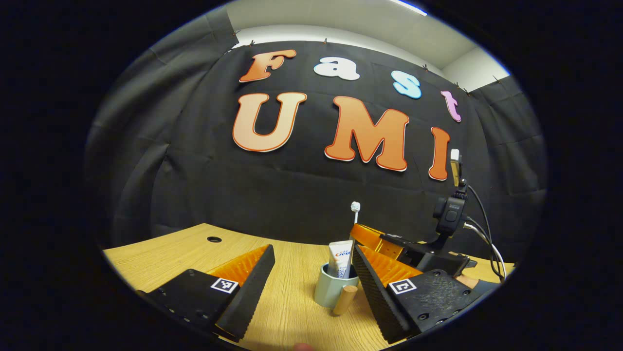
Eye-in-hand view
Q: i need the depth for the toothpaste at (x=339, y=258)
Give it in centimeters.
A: The camera is 22.6 cm from the toothpaste at (x=339, y=258).
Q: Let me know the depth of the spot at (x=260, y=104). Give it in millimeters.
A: 578 mm, roughly.
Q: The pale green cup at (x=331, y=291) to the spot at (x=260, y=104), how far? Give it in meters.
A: roughly 0.749 m
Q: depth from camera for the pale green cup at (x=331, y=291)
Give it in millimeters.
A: Roughly 215 mm from the viewpoint.
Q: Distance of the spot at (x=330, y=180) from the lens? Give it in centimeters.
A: Around 60.2 cm.
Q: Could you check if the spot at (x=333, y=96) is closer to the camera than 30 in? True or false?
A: True.
